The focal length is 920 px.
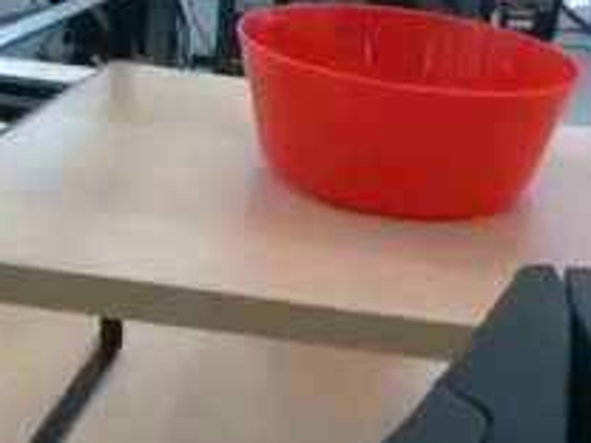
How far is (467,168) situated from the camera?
290 mm

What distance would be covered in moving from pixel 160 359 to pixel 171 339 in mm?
20

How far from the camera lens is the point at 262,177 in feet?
1.057

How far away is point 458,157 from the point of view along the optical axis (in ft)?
0.943

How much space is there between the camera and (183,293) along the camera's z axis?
25.0cm

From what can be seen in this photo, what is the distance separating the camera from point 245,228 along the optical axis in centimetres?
28.6

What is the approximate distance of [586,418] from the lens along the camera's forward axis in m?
0.083

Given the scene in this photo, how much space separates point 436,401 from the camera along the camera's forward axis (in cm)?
7.2

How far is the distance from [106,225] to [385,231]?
0.270ft

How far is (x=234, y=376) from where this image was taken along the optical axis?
18.85 inches

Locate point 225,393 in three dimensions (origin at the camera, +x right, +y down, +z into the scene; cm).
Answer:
(-3.1, 8.2, 46.3)

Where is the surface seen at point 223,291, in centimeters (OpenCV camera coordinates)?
(-1.7, 1.8, 24.9)

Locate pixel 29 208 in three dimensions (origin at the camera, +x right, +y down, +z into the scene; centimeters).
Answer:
(-7.5, -0.4, 28.6)

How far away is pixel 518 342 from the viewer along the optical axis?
0.081 meters

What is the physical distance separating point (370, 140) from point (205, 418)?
20.7 centimetres

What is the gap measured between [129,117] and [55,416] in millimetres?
150
